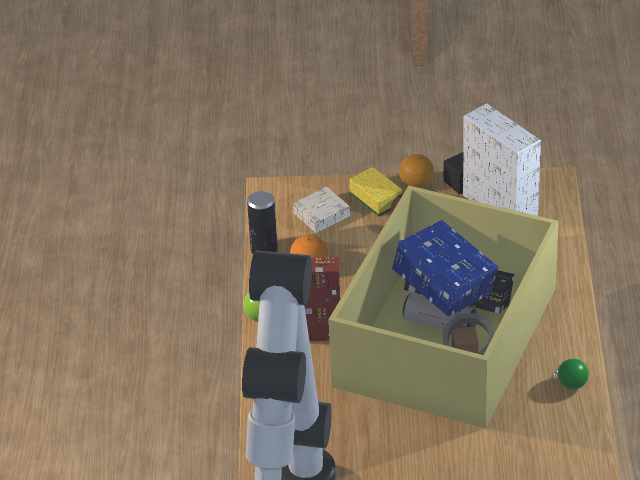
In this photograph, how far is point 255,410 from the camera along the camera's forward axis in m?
3.454

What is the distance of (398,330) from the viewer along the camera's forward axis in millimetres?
4231

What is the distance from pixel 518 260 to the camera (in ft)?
14.066

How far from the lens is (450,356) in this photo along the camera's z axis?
12.967 ft

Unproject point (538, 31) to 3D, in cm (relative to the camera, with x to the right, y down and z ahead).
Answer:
(59.9, -57.2, 615.5)

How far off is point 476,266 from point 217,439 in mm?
1094

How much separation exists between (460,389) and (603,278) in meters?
1.467

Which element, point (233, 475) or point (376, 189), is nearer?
point (376, 189)

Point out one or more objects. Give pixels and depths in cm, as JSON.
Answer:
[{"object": "ball", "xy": [573, 373], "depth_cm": 406.2}, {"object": "box", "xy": [445, 267], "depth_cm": 413.7}]

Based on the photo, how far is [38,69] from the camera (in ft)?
20.034

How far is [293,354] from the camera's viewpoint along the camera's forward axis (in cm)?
342.5

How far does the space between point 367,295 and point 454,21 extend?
2.172 m

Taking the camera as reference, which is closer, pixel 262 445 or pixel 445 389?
pixel 262 445

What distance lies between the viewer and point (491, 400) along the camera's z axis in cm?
402.5

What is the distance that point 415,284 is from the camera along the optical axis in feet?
13.718

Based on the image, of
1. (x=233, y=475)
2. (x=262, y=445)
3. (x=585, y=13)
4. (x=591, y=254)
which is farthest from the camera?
(x=585, y=13)

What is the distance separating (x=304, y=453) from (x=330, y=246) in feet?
2.160

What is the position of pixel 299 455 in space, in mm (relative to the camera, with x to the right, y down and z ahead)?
(-35, 372, 3877)
